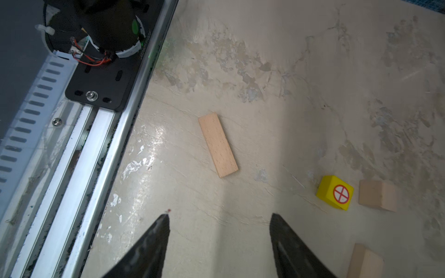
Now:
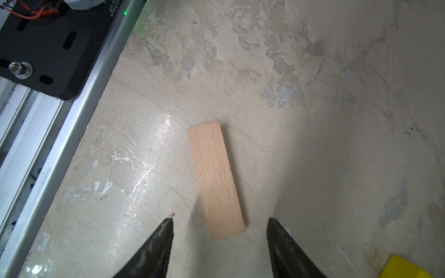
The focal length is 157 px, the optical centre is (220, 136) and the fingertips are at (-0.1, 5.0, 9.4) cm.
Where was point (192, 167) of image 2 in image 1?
[202, 142]
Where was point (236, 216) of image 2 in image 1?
[232, 162]
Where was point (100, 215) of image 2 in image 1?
[148, 178]
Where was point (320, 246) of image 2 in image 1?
[283, 177]
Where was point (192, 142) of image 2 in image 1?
[201, 125]
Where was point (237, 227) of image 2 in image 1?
[234, 169]
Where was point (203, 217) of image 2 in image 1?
[212, 170]
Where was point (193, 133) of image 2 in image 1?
[202, 120]
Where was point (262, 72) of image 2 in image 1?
[237, 83]
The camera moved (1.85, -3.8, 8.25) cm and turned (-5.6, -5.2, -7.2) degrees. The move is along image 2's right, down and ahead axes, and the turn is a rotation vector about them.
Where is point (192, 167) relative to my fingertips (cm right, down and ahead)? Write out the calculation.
Match in image 1: (202, 142)
Lens distortion: small
Without the rotation = (202, 142) rotated by (5.6, 5.2, 7.2) degrees = (217, 125)
Shift in y = 125 - 167 = -42 px
Pixels from centre = 125 - 136 = -11 px
Depth = (focal length * move down - pixels from centre * move ahead) / shift = (157 * (-3.8) - (-11) * 8.25) / (-42) = (-596.6 - (-90.75)) / (-42) = -505.85 / (-42) = 12.0 cm
Right of the camera: about -2.1 cm
Down from the camera: about 2.2 cm
From the fingertips = (right, down, depth) - fingertips = (-2.1, 2.2, 12.0) - (-0.1, 5.0, 9.4) = (-2.0, -2.8, 2.6) cm
Would the fingertips close on that exact spot? no
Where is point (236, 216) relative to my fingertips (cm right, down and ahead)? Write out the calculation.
Match in image 1: (232, 162)
Lens distortion: small
Without the rotation = (232, 162) rotated by (5.6, 5.2, 7.2) degrees = (244, 149)
Shift in y = 149 - 216 = -67 px
Pixels from centre = 149 - 136 = 13 px
Depth = (focal length * move down - pixels from centre * move ahead) / shift = (157 * (-3.8) - 13 * 8.25) / (-67) = (-596.6 - 107.25) / (-67) = -703.85 / (-67) = 10.5 cm
Right of the camera: about 1.1 cm
Down from the camera: about 5.0 cm
From the fingertips = (right, down, depth) - fingertips = (1.1, 5.0, 10.5) - (-0.1, 5.0, 9.4) = (1.2, 0.0, 1.1) cm
Would the fingertips close on that exact spot? maybe
